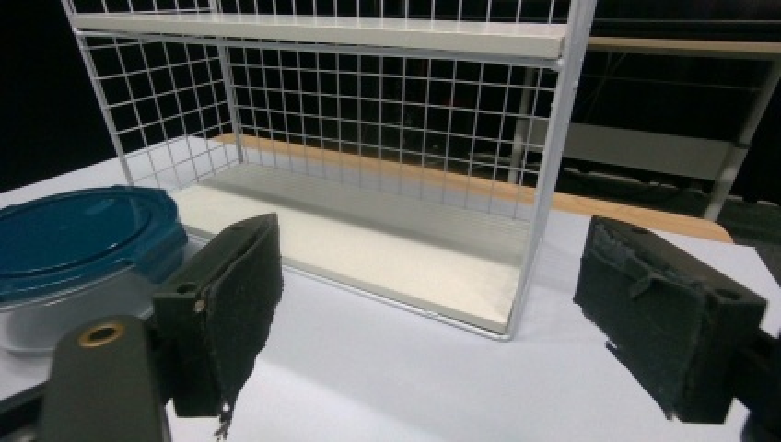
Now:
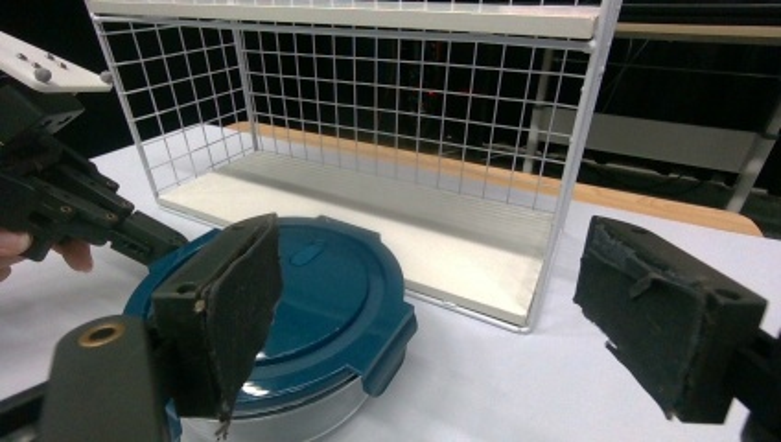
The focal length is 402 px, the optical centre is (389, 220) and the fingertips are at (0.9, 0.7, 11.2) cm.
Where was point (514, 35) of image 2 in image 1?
[489, 54]
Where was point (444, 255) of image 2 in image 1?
[426, 264]
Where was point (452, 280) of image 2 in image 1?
[434, 289]
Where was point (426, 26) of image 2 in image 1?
[406, 45]
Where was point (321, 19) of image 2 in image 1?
[304, 36]
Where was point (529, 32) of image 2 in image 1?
[502, 51]
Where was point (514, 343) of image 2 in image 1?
[495, 350]
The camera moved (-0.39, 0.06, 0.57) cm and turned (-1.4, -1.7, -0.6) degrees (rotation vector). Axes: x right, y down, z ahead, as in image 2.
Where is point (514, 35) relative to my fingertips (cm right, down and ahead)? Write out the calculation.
Match in image 1: (489, 54)
Lens distortion: small, but there's too little parallax to triangulate reliably
Depth ~ 20.1 cm
Right of the camera = (x - centre x) * depth / focal length = (514 - 389) * 20.1 / 402 = 6.2 cm
Down from the camera = (y - centre y) * depth / focal length = (35 - 220) * 20.1 / 402 = -9.3 cm
Offset = (right, down, depth) - fingertips = (6.2, -9.3, 20.1) - (0.9, 0.7, 11.2) = (5.3, -10.0, 8.9) cm
Between the fingers? no
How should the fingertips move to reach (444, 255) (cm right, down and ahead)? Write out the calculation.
Match in image 1: (426, 264)
Lens distortion: small
With the camera's turn undone = (426, 264) rotated by (1.4, 1.7, 0.6) degrees = (438, 255)
Disparity in x = 438 - 444 = -6 px, too small to triangulate
Depth ~ 33.9 cm
Right of the camera = (x - centre x) * depth / focal length = (444 - 389) * 33.9 / 402 = 4.6 cm
Down from the camera = (y - centre y) * depth / focal length = (255 - 220) * 33.9 / 402 = 3.0 cm
Offset = (right, down, depth) - fingertips = (4.6, 3.0, 33.9) - (0.9, 0.7, 11.2) = (3.7, 2.3, 22.7) cm
Between the fingers? no
